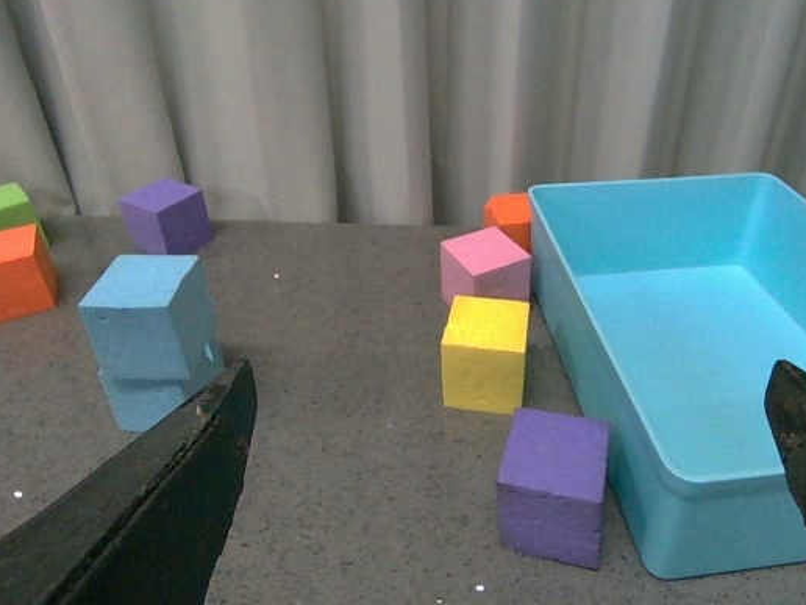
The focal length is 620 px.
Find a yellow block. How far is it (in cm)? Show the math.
Position in the image: (483, 347)
Edge pixels: (478, 410), (487, 299)
Size in pixels = √((487 - 478)² + (410 - 299)²) = 111 px
Physical size ≈ 8.2 cm
Depth = focal length · physical size / size in pixels = 620 · 8.2 / 111 = 45.8 cm
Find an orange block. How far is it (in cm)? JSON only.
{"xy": [3, 269], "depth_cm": 54.2}
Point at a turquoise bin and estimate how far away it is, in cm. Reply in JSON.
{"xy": [677, 285], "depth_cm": 60.6}
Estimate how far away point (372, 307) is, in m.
0.58
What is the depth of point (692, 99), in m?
0.69
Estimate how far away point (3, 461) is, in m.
0.43
